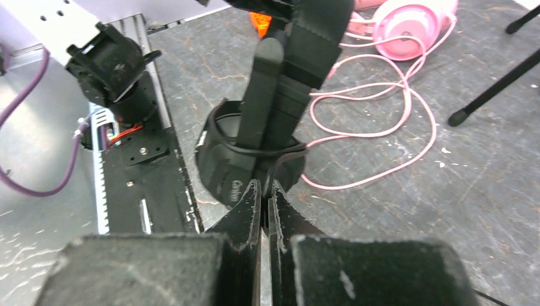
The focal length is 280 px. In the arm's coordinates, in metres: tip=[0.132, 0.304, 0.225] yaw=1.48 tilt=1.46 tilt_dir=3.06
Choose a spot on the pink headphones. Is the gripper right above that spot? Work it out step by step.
Pink headphones: at (415, 18)
Where the gripper would land: (283, 264)
Gap right in the picture ≈ 0.213 m
Gap up in the picture ≈ 0.330 m
Picture right, in the arm's axes = (cos(yaw), sin(yaw)) = (cos(1.48), sin(1.48)) = (0.091, 0.996)
Picture up, in the arm's axes = (-sin(yaw), cos(yaw)) = (-0.996, 0.091)
Move = gap right · picture right + gap up · picture up = 0.213 · (0.091, 0.996) + 0.330 · (-0.996, 0.091) = (-0.309, 0.242) m
New position = tip + move = (0.132, 0.304) + (-0.309, 0.242) = (-0.177, 0.546) m
Length of the move = √((-0.309)² + 0.242²) = 0.392 m
Lined up (within 0.02 m)? 0.392 ≥ 0.02, so no
